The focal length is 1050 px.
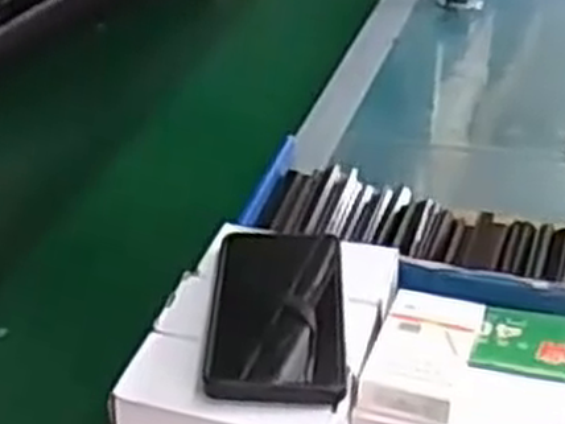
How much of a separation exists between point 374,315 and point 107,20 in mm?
721

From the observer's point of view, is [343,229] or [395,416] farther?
[343,229]

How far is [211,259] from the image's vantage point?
2.259 ft

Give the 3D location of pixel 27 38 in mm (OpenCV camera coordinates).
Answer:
(-284, -193, 1153)

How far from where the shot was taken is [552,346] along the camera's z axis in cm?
66.7

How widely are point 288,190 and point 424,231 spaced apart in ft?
0.349

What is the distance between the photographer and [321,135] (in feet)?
3.372

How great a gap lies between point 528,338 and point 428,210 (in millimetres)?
171

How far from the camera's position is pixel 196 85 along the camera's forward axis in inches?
47.36

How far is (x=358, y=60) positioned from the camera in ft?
3.860

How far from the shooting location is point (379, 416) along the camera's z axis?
0.617 meters

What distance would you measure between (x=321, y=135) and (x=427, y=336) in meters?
0.414

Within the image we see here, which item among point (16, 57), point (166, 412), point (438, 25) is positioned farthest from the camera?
point (438, 25)

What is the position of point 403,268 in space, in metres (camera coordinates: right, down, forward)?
(0.080, 0.039, 0.723)

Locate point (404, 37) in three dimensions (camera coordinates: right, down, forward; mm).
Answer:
(140, -203, 1271)

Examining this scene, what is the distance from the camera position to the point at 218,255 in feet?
2.276

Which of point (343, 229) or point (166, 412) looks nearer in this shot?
point (166, 412)

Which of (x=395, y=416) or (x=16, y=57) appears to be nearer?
(x=395, y=416)

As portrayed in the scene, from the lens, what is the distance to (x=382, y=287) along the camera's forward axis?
68.0 centimetres

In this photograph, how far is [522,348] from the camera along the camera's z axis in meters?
0.670

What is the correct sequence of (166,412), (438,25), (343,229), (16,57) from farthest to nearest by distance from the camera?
(438,25) → (16,57) → (343,229) → (166,412)

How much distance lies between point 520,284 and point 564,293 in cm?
2.7

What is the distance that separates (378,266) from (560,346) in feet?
0.398
